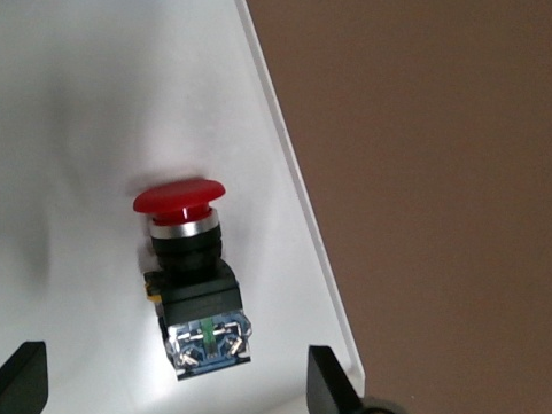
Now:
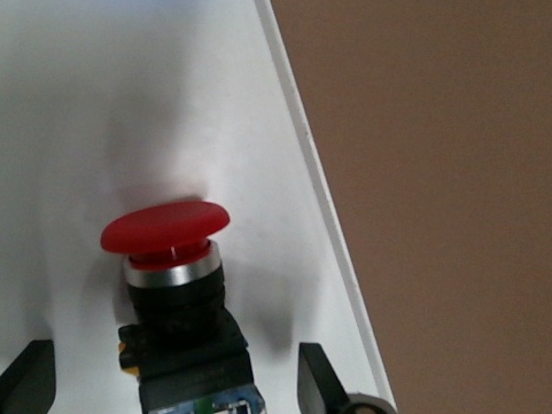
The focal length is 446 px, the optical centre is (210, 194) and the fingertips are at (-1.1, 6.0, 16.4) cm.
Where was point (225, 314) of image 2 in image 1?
[222, 261]
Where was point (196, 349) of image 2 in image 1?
[201, 283]
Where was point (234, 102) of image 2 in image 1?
[229, 107]
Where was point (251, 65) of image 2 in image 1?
[242, 79]
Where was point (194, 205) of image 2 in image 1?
[199, 182]
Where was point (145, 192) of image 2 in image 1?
[162, 172]
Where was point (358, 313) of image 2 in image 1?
[324, 267]
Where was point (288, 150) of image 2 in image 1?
[269, 142]
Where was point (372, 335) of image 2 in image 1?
[334, 282]
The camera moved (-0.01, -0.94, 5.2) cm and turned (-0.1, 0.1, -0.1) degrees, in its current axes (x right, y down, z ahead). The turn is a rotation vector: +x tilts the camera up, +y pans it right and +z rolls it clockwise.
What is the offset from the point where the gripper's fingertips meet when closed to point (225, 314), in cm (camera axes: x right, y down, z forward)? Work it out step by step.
Match in image 1: (222, 261)
Lens distortion: small
Corrected for the turn = (222, 261) rotated by (0.1, -0.1, 0.1) degrees = (221, 260)
Shift in y = 260 - 314 = -54 px
Pixels from centre = 260 - 194 = 66 px
Depth = (focal length * move down - pixels from centre * move ahead) / shift = (446 * (-0.94) - 66 * 5.2) / (-54) = (-419.24 - 343.2) / (-54) = -762.44 / (-54) = 14.1 cm
Right of the camera = (x - centre x) * depth / focal length = (225 - 210) * 14.1 / 446 = 0.5 cm
Down from the camera = (y - centre y) * depth / focal length = (314 - 194) * 14.1 / 446 = 3.8 cm
Offset = (right, down, depth) - fingertips = (0.5, 3.8, 14.1) - (-1.1, 6.0, 16.4) = (1.6, -2.2, -2.3) cm
Is that point where the fingertips would close? no
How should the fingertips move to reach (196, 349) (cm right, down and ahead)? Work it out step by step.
Match in image 1: (201, 283)
Lens distortion: small
Corrected for the turn = (201, 283) rotated by (0.1, -0.1, 0.1) degrees = (200, 282)
Shift in y = 282 - 349 = -67 px
Pixels from centre = 282 - 194 = 88 px
Depth = (focal length * move down - pixels from centre * move ahead) / shift = (446 * (-0.94) - 88 * 5.2) / (-67) = (-419.24 - 457.6) / (-67) = -876.84 / (-67) = 13.1 cm
Right of the camera = (x - centre x) * depth / focal length = (196 - 210) * 13.1 / 446 = -0.4 cm
Down from the camera = (y - centre y) * depth / focal length = (349 - 194) * 13.1 / 446 = 4.6 cm
Offset = (right, down, depth) - fingertips = (-0.4, 4.6, 13.1) - (-1.1, 6.0, 16.4) = (0.7, -1.4, -3.3) cm
Is that point where the fingertips would close? maybe
